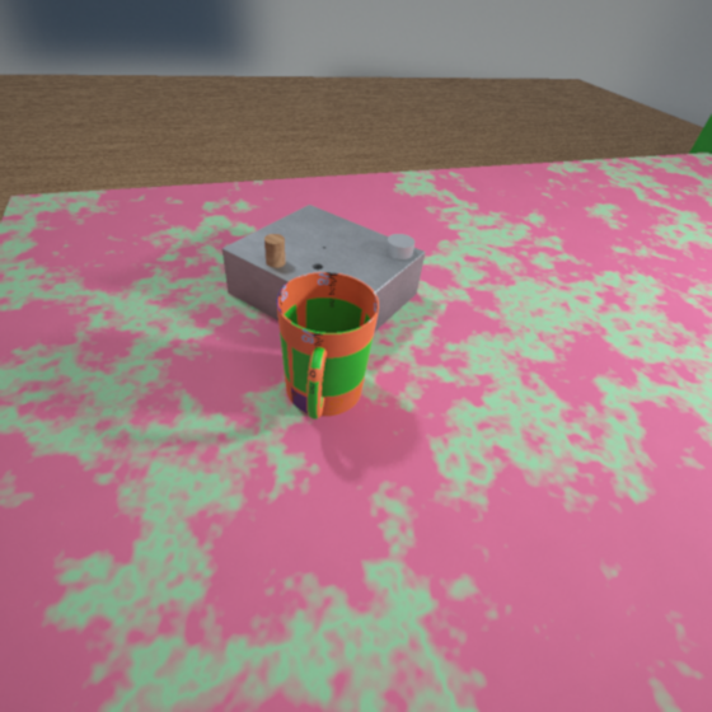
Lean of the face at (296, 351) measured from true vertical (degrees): 3
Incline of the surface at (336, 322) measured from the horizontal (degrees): 87
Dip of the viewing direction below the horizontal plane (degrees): 43
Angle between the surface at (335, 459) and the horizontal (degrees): 0
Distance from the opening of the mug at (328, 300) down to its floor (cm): 9.3
